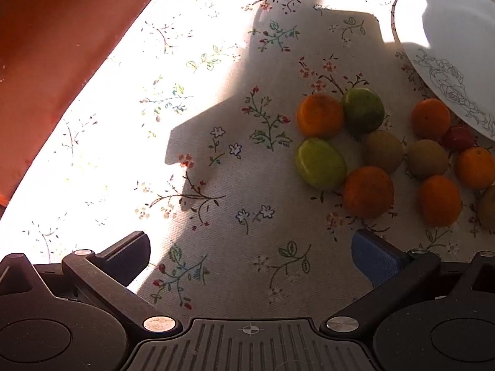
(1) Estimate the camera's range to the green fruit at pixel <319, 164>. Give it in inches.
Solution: That's 7.2 in.
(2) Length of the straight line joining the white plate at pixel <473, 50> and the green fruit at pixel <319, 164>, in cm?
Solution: Just about 21.3 cm.
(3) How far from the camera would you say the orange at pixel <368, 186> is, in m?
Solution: It's roughly 0.170 m from the lens.
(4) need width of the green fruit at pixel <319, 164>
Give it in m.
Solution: 0.035 m wide.
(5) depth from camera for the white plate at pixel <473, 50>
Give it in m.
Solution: Somewhere near 0.236 m.
